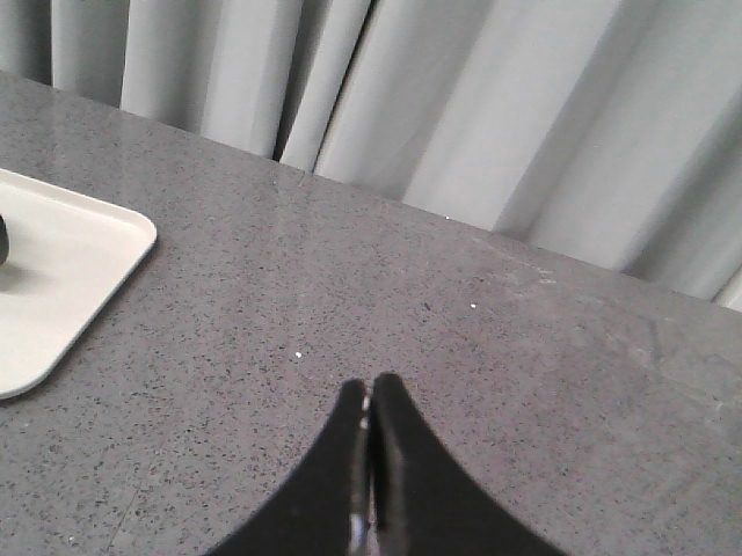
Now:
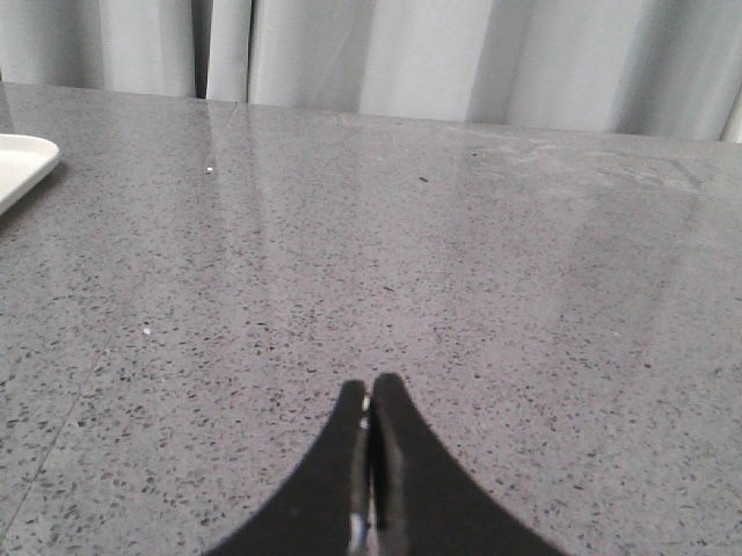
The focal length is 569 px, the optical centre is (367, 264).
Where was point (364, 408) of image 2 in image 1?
on the gripper
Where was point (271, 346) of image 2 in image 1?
[264, 472]
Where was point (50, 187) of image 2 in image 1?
[144, 264]
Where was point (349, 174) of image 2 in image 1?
[370, 287]
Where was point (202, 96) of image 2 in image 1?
[277, 159]
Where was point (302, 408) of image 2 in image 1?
hidden
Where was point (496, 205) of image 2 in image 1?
[475, 351]
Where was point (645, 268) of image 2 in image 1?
[561, 450]
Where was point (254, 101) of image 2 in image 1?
[319, 172]
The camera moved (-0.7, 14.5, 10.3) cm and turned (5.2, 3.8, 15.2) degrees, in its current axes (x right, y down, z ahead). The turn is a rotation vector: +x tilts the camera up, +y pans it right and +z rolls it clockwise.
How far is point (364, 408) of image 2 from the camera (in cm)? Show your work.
Match in image 1: it moves with the camera, so can't triangulate
Estimated depth ≈ 9.7 cm
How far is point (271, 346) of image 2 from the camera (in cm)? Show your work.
Match in image 1: (264, 472)
Lens distortion: small
Corrected for the turn = (264, 472) rotated by (-5.2, -3.8, -15.2) degrees = (289, 561)
Shift in y = 561 − 346 = 215 px
Pixels from centre = 561 − 264 = 297 px
Depth = (focal length × move down − pixels from centre × move ahead) / shift = (569 × 14.5 − 297 × 10.3) / 215 = (8250.5 − 3059.1) / 215 = 5191.4 / 215 = 24.1 cm
